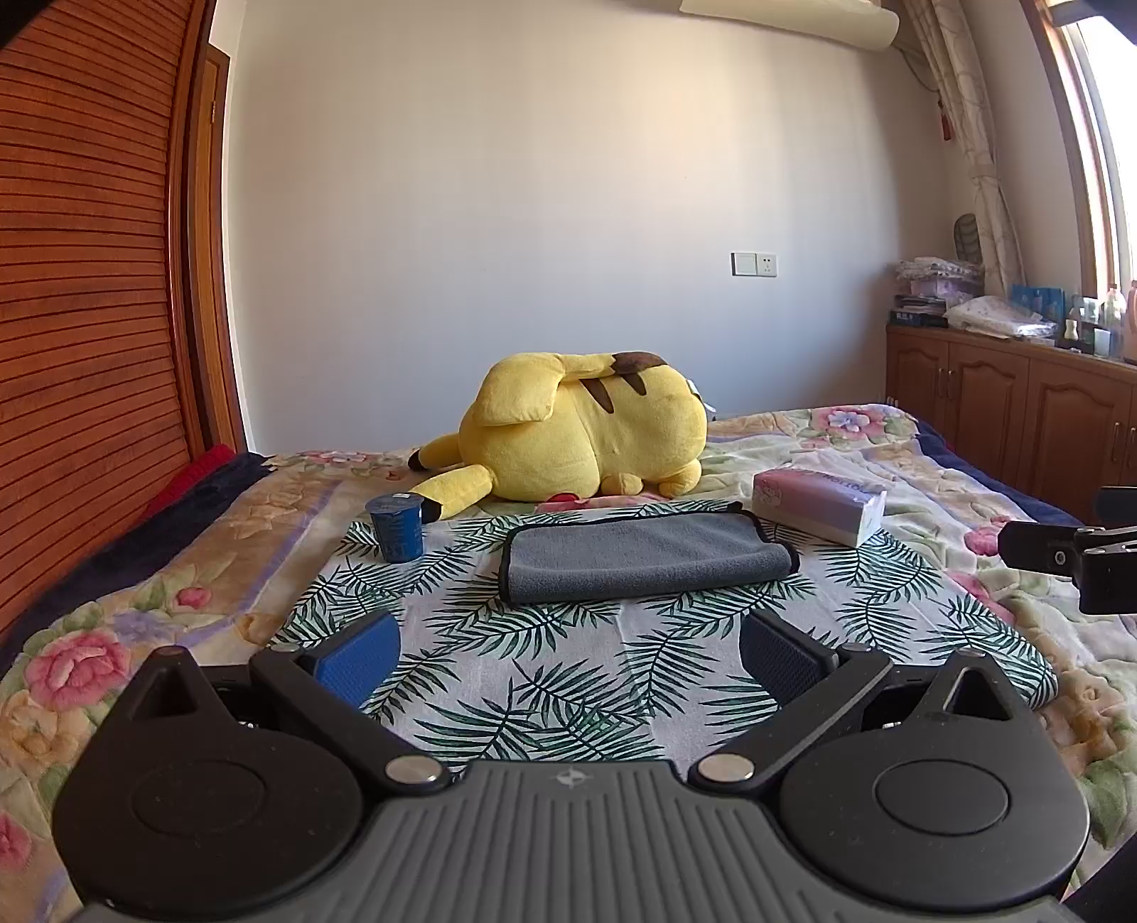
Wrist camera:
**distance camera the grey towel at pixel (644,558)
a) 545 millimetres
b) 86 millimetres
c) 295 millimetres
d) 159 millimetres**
a)

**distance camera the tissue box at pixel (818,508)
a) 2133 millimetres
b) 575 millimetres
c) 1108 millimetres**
b)

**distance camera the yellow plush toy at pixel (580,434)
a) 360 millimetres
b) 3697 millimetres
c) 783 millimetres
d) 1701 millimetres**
c)

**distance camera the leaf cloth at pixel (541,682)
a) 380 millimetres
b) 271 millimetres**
a)

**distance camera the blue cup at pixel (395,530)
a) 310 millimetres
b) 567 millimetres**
b)

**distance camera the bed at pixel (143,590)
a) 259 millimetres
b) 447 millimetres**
b)

